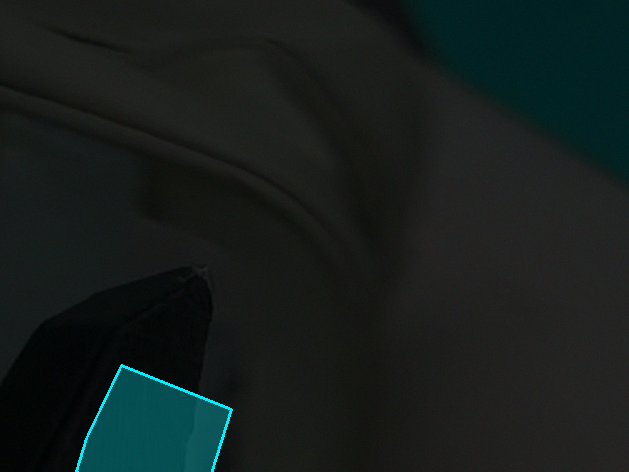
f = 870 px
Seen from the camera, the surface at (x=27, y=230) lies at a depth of 0.151 metres.
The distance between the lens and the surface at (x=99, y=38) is 0.164 metres.
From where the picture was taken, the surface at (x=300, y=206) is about 0.141 metres away.
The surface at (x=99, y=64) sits 0.149 metres from the camera.
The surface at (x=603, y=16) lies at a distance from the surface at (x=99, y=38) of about 0.309 metres.
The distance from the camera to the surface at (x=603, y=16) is 0.404 metres.
